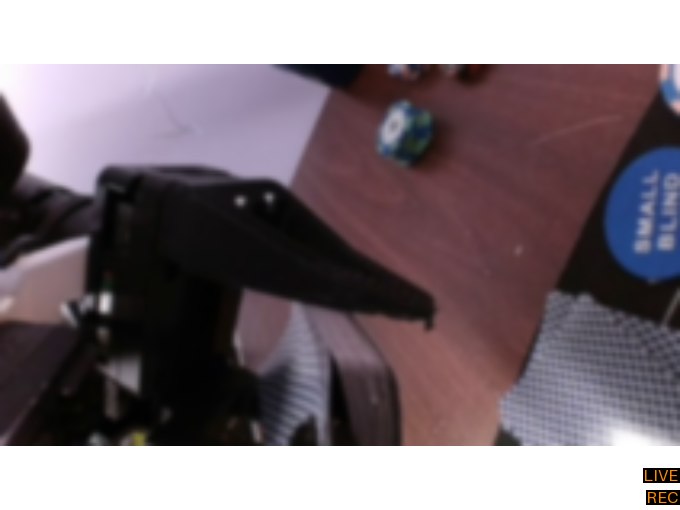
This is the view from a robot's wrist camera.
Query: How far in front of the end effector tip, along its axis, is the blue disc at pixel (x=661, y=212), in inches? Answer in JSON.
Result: {"estimate_in": 1.8}
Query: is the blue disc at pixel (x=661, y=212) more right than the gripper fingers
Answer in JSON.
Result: {"estimate": true}
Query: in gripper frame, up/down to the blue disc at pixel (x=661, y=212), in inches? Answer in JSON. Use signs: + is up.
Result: {"up_in": 1.5}
